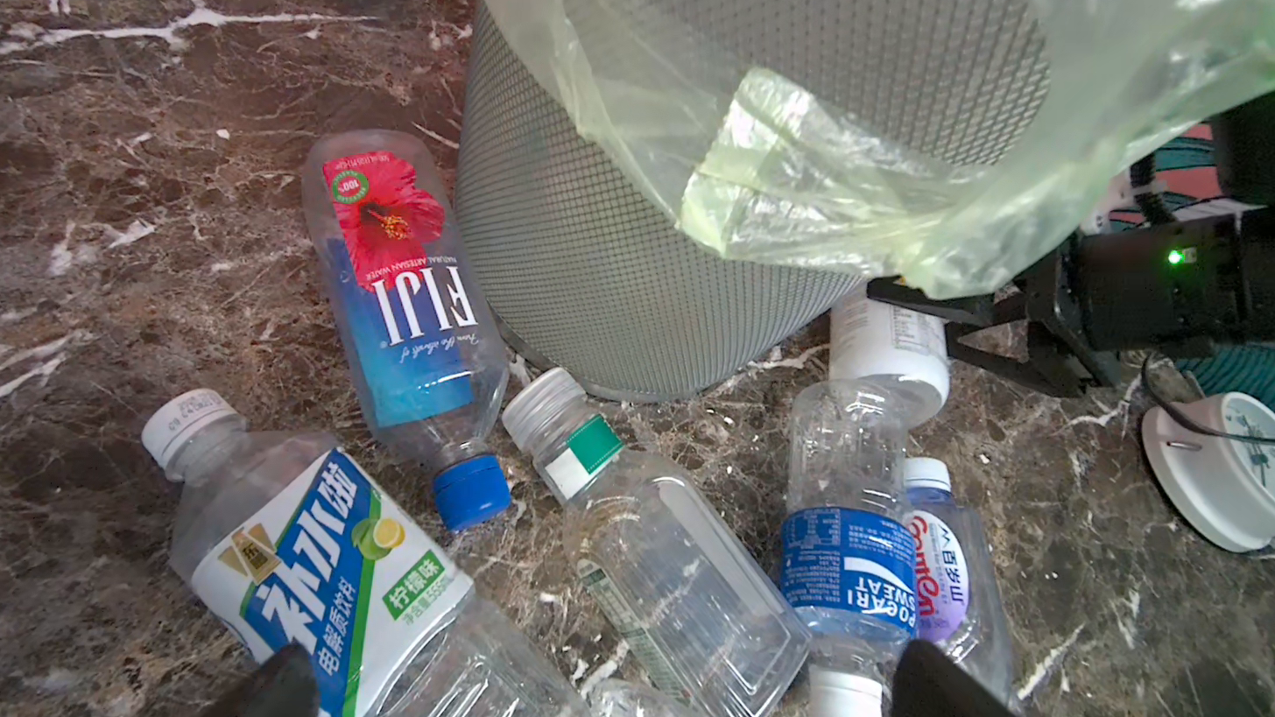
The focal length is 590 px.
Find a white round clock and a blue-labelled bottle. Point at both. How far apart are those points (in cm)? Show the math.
White round clock: at (1250, 491), depth ~ 43.4 cm
Blue-labelled bottle: at (847, 567), depth ~ 27.7 cm
Offset in the image plane ~ 36.3 cm
Depth offset = 43.4 - 27.7 = 15.7 cm
Distance = sqrt(offset in the image plane**2 + depth offset**2) = sqrt(36.3**2 + 15.7**2) = 39.5 cm
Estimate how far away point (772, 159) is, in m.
0.163
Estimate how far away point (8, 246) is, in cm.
26.7
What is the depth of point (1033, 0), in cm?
10.8
